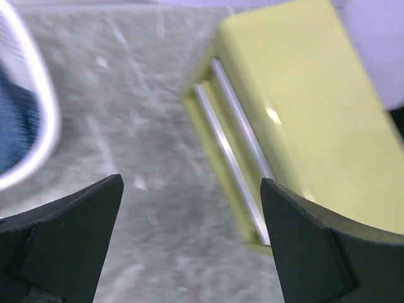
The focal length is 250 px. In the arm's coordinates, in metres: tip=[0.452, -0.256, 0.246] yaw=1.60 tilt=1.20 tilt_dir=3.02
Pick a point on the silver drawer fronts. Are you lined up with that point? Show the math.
Silver drawer fronts: pixel (228, 149)
Spot straight below the gripper: (141, 207)
Gap right in the image: about 0.096 m
Gap up in the image: about 0.074 m
Image right, in the arm's axes = (cos(yaw), sin(yaw)) = (cos(1.60), sin(1.60)) = (-0.029, 1.000)
Image up, in the arm's axes = (-sin(yaw), cos(yaw)) = (-1.000, -0.029)
Move = gap right * image right + gap up * image up = 0.096 * (-0.029, 1.000) + 0.074 * (-1.000, -0.029) = (-0.077, 0.094) m
New position = tip + move = (0.452, -0.256) + (-0.077, 0.094) = (0.375, -0.162) m
Distance to move = sqrt((-0.077)^2 + 0.094^2) = 0.122 m
Lined up (within 0.02 m)? 0.122 >= 0.02, so no
